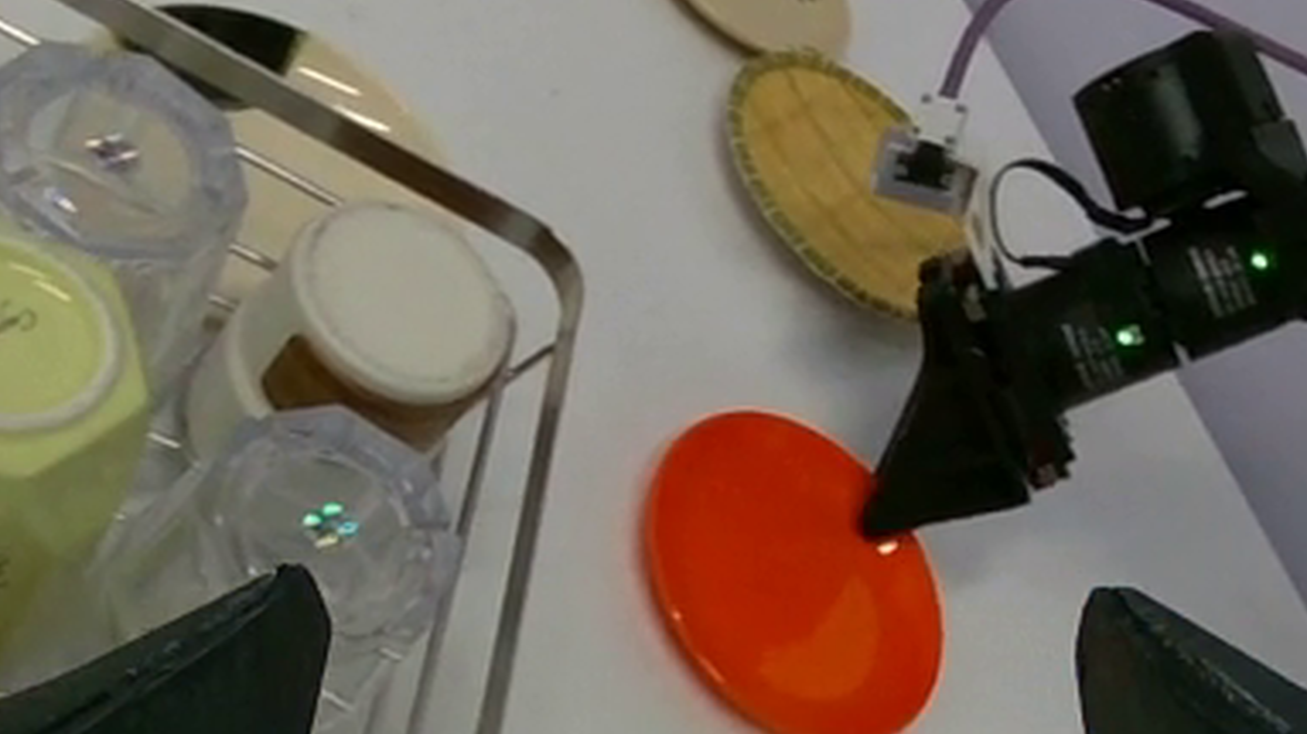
The orange round plate is roughly 15 cm across.
Along the camera's viewing axis, the orange round plate is 56 cm out.
